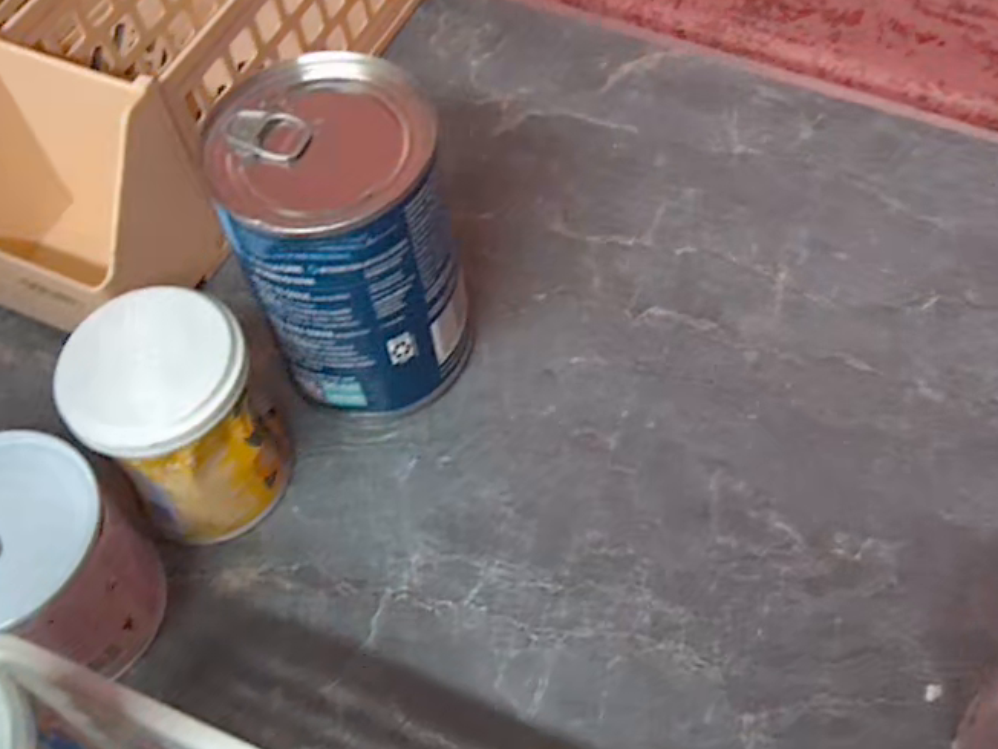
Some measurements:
What does the wide metal can at (x=322, y=143) measure across?
7.6 cm

